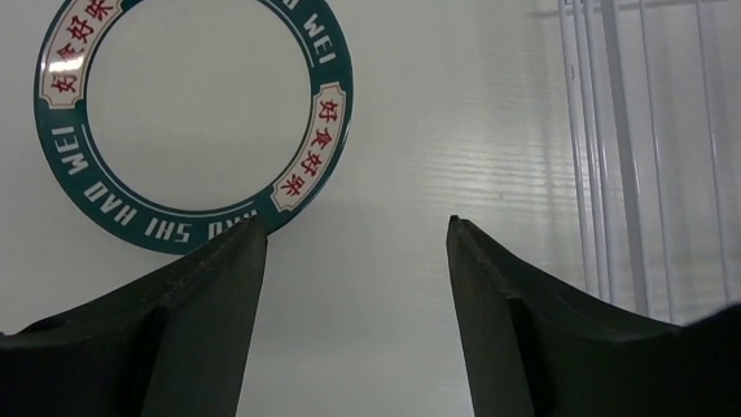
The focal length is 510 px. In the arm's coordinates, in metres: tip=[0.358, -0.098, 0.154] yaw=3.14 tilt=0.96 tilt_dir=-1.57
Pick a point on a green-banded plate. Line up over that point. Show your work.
Green-banded plate: at (194, 95)
Going straight down, the gripper lands at: (365, 221)
Gap right in the picture ≈ -0.099 m
Gap up in the picture ≈ 0.075 m
Picture right, in the arm's axes = (cos(yaw), sin(yaw)) = (cos(3.14), sin(3.14)) = (-1.000, 0.002)
Picture up, in the arm's axes = (-sin(yaw), cos(yaw)) = (-0.002, -1.000)
Move = gap right × picture right + gap up × picture up = -0.099 × (-1.000, 0.002) + 0.075 × (-0.002, -1.000) = (0.099, -0.075) m
Goal = tip + move = (0.358, -0.098) + (0.099, -0.075) = (0.457, -0.173) m
Distance to move = √(0.099² + (-0.075)²) = 0.124 m
Lined up before moving (within 0.02 m)? 0.124 ≥ 0.02, so no
